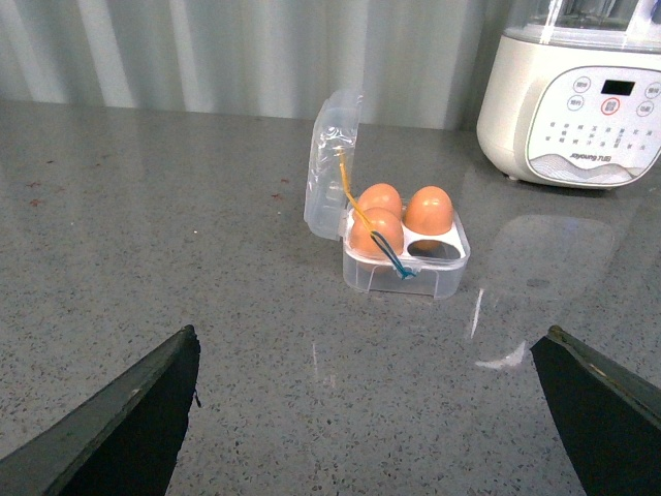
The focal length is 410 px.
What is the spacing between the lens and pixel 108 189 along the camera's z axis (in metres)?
0.477

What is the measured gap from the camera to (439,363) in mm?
275

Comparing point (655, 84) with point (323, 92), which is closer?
point (655, 84)

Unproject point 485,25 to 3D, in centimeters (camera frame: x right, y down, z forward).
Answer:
(25.5, -37.3, 66.6)

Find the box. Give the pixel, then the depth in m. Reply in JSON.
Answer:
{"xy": [408, 282], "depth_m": 0.325}

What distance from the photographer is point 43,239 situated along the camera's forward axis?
38.2 centimetres

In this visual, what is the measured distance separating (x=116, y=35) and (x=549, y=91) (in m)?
0.702

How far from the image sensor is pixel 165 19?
2.281 feet

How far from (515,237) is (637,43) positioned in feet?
0.826

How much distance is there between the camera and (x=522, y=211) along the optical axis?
0.477 metres

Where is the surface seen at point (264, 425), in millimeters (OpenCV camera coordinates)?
(-36, 96, 231)

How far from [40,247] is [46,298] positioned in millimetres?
84

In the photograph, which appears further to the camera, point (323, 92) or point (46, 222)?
point (323, 92)

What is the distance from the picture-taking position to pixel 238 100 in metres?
0.761

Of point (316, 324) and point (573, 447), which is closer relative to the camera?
point (573, 447)

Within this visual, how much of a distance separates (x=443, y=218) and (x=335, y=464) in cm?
21.5

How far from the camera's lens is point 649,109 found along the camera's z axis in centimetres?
44.9

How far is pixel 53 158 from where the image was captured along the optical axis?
55.0 centimetres
